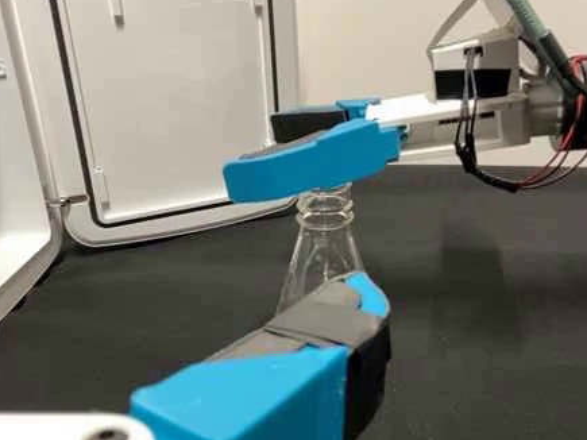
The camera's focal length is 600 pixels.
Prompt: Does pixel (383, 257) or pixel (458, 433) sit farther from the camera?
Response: Pixel (383, 257).

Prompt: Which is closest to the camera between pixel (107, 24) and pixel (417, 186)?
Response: Pixel (107, 24).

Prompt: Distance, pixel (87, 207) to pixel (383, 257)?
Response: 29.4 centimetres.

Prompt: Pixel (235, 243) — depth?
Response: 61.9 centimetres.

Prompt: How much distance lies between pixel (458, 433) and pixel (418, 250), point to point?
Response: 25.4 centimetres.

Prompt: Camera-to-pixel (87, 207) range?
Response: 59.0 centimetres.

